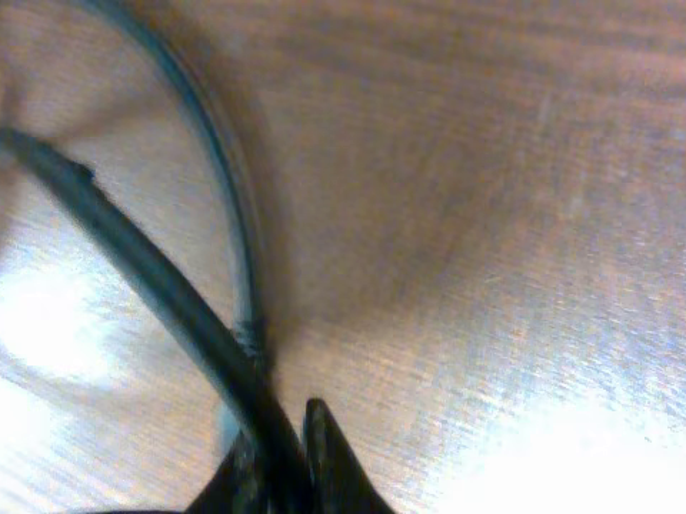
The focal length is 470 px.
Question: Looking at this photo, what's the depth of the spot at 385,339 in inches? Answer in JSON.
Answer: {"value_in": 4}

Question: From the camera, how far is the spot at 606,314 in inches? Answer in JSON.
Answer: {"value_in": 4}

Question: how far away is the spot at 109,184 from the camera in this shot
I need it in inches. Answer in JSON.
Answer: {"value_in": 5}

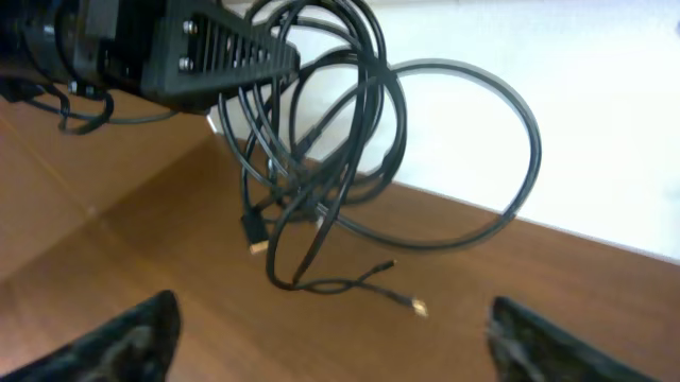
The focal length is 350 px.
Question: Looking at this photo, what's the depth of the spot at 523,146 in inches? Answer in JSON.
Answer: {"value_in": 21}

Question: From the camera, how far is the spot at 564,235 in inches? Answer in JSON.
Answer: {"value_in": 22}

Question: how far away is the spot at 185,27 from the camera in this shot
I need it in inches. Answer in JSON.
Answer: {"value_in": 8}

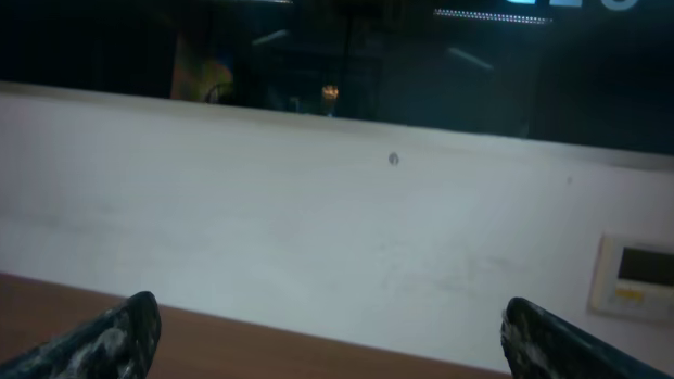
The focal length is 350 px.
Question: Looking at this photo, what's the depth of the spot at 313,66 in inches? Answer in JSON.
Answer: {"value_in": 26}

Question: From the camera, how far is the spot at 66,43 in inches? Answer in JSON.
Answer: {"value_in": 28}

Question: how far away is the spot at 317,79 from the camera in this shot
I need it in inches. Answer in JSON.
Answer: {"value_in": 26}

